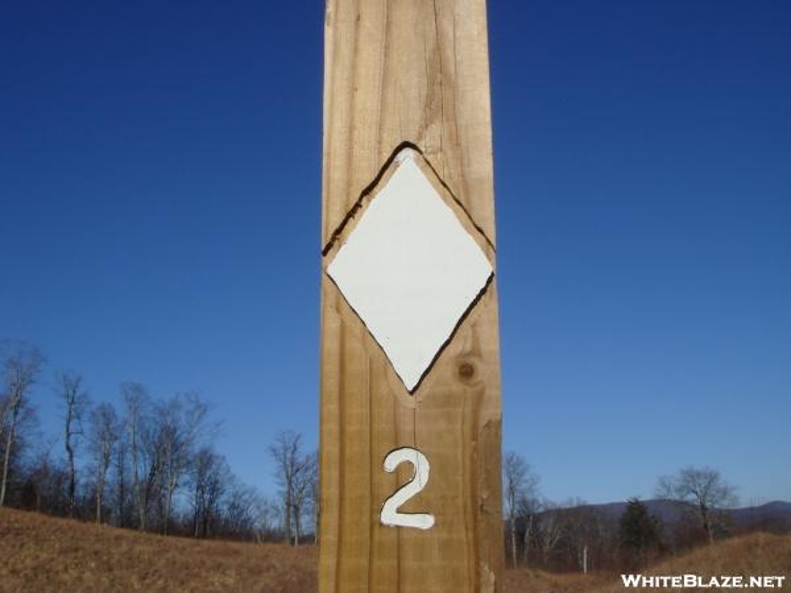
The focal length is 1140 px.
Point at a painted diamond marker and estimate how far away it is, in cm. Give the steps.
Pixel: (409, 270)
Edges: (406, 149), (411, 389)
Size in the image = sqrt((411 - 406)^2 + (389 - 149)^2) = 240 px
Real size: about 13.4 cm
Depth = focal length * real size / size in the image = 1140 * 13.4 / 240 = 63.6 cm
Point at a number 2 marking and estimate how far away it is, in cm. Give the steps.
Pixel: (406, 490)
Edges: (405, 526), (408, 447)
Size in the image = sqrt((408 - 405)^2 + (526 - 447)^2) = 79 px
Real size: about 4.2 cm
Depth = focal length * real size / size in the image = 1140 * 4.2 / 79 = 60.6 cm
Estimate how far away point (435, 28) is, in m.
0.675
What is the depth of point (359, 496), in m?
0.605
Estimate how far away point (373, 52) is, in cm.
67.5
